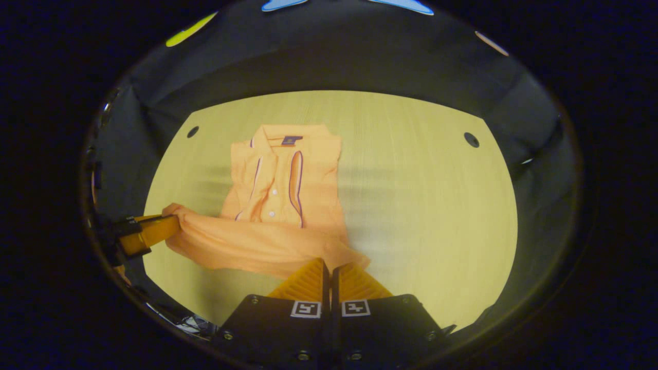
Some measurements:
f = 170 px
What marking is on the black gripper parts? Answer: Black and white square tags
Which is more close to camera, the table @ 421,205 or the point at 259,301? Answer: The point at 259,301 is nearer.
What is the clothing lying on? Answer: It is lying on a light wooden table.
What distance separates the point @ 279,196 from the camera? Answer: The depth is 285 mm.
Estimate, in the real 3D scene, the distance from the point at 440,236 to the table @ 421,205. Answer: Best guess: 78 mm.
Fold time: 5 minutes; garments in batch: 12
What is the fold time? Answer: 5 minutes
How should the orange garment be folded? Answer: Smooth it flat, then fold gently
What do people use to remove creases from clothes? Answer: An iron or a steamer
